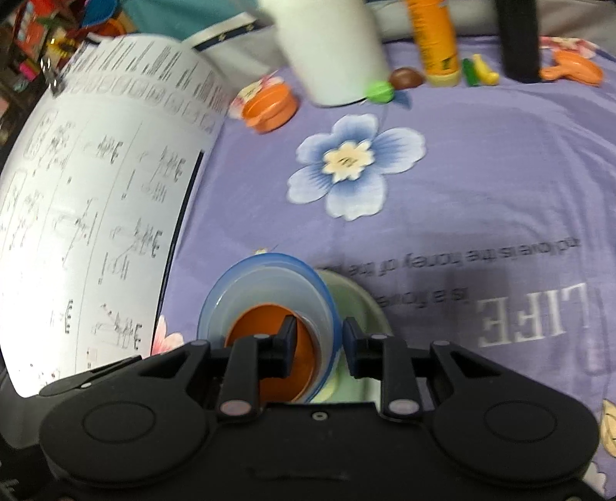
Which lies at a shorter distance from the camera: the spot at x=253, y=347 or the spot at x=99, y=116?
spot at x=253, y=347
Which of these two is further from the camera: the spot at x=221, y=27, the spot at x=119, y=321?
spot at x=221, y=27
Any idea how far the spot at x=199, y=287 is from the spot at x=119, y=321 (meters)? Round it.
0.17
If I'm looking through this camera, how far away is the spot at x=475, y=171 (meters)? Round it.
0.25
Give me the range from the camera to the spot at x=199, y=287. In meters, please. Round it.
0.34
distance from camera to the spot at x=277, y=174 (meters)? Round it.
0.37
Checking: how far is the spot at x=99, y=116 from the spot at x=253, y=347 (meters)? Round it.
0.52
